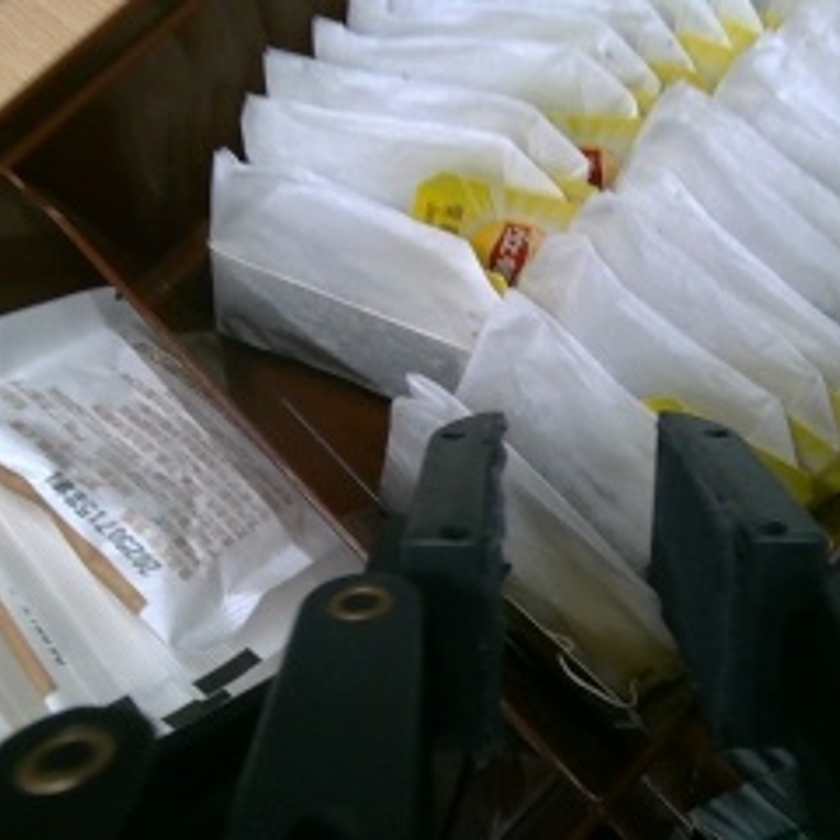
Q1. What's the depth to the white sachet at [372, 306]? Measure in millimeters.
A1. Approximately 138 millimeters.

